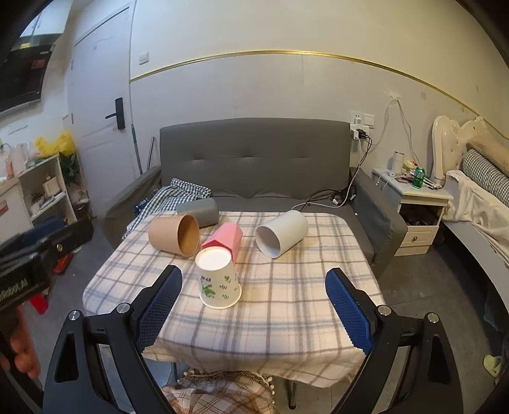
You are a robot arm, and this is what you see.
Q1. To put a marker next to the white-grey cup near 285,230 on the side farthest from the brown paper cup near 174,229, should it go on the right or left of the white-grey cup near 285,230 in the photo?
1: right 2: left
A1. 1: right

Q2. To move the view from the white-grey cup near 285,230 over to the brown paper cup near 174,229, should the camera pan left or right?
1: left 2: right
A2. 1: left

